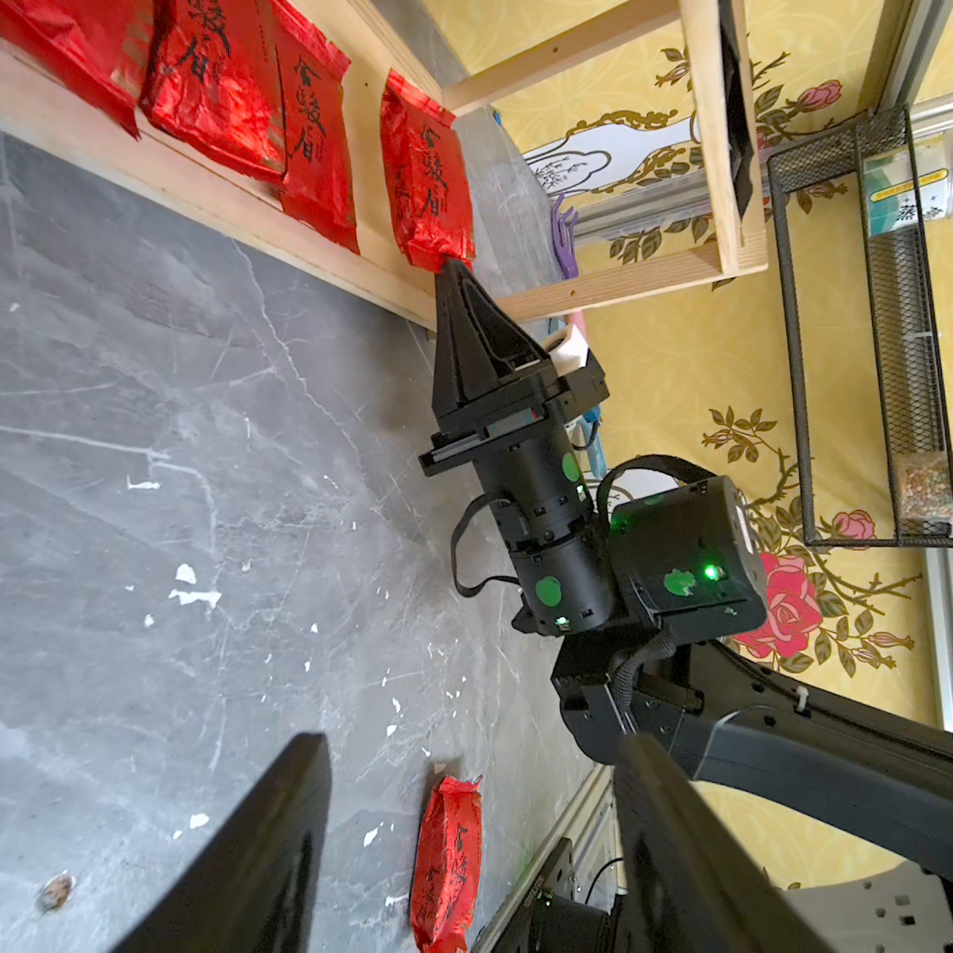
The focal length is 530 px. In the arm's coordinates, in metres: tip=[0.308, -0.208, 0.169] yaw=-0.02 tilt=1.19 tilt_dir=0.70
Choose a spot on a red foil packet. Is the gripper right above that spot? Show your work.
Red foil packet: pixel (446, 875)
Where the gripper would land: (10, 678)
Offset right in the picture ≈ 0.241 m
Offset up in the picture ≈ -0.148 m
Picture right, in the arm's axes = (cos(yaw), sin(yaw)) = (cos(-0.02), sin(-0.02)) = (1.000, -0.020)
Picture up, in the arm's axes = (-sin(yaw), cos(yaw)) = (0.020, 1.000)
Move = offset right * picture right + offset up * picture up = 0.241 * (1.000, -0.020) + (-0.148) * (0.020, 1.000) = (0.238, -0.153) m
New position = tip + move = (0.308, -0.208) + (0.238, -0.153) = (0.546, -0.361) m
Length of the move = sqrt(0.238^2 + (-0.153)^2) = 0.283 m
Lined up (within 0.02 m)? 0.283 >= 0.02, so no
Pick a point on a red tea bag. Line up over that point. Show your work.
Red tea bag: pixel (314, 64)
Where the gripper would land: (10, 678)
Offset right in the picture ≈ 0.073 m
Offset up in the picture ≈ 0.262 m
Picture right, in the arm's axes = (cos(yaw), sin(yaw)) = (cos(-0.02), sin(-0.02)) = (1.000, -0.020)
Picture up, in the arm's axes = (-sin(yaw), cos(yaw)) = (0.020, 1.000)
Move = offset right * picture right + offset up * picture up = 0.073 * (1.000, -0.020) + 0.262 * (0.020, 1.000) = (0.078, 0.261) m
New position = tip + move = (0.308, -0.208) + (0.078, 0.261) = (0.386, 0.053) m
Length of the move = sqrt(0.078^2 + 0.261^2) = 0.272 m
Lined up already (within 0.02 m)? 0.272 >= 0.02, so no
